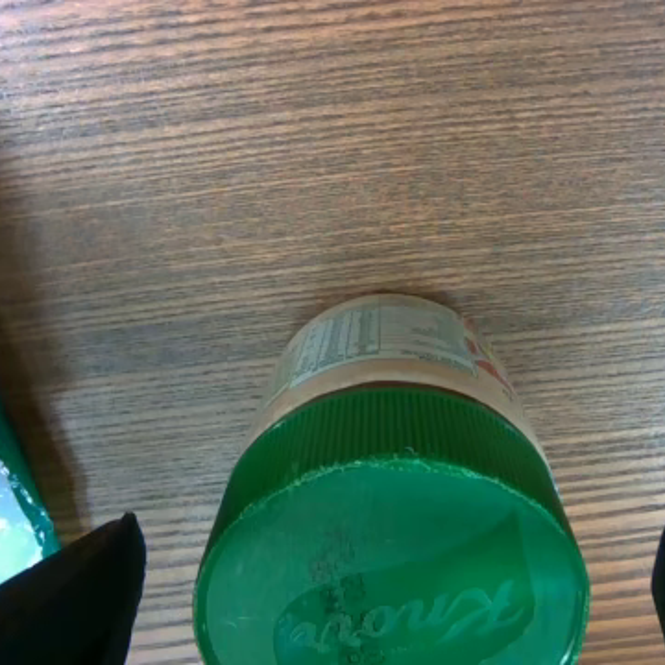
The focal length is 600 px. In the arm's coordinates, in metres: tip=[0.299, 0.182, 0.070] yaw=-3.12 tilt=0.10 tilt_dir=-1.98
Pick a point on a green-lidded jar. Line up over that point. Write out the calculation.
Green-lidded jar: at (390, 536)
Spot straight below the gripper: (397, 551)
Error right in the picture ~ -0.001 m
Error up in the picture ~ 0.005 m
Picture right, in the arm's axes = (cos(yaw), sin(yaw)) = (cos(-3.12), sin(-3.12)) = (-1.000, -0.022)
Picture up, in the arm's axes = (-sin(yaw), cos(yaw)) = (0.022, -1.000)
Move = error right * picture right + error up * picture up = -0.001 * (-1.000, -0.022) + 0.005 * (0.022, -1.000) = (0.001, -0.005) m
Goal = tip + move = (0.299, 0.182) + (0.001, -0.005) = (0.300, 0.177) m
Distance to move = sqrt(0.001**2 + (-0.005)**2) = 0.005 m
Already lined up (within 0.02 m)? 0.005 < 0.02, so yes
